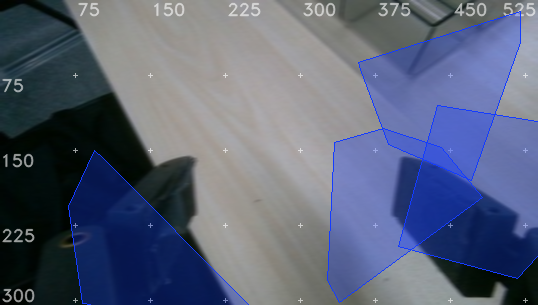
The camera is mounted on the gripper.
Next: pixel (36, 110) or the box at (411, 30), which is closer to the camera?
box at (411, 30)
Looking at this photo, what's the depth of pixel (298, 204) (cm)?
14.8
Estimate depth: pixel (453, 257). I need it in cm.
7.0
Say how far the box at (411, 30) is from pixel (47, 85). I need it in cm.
123.7
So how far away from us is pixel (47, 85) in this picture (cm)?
99.5
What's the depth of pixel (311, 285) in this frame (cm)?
13.2
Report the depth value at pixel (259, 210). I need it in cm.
14.9
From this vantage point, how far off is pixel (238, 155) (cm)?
16.3
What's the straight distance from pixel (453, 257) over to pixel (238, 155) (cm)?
11.6
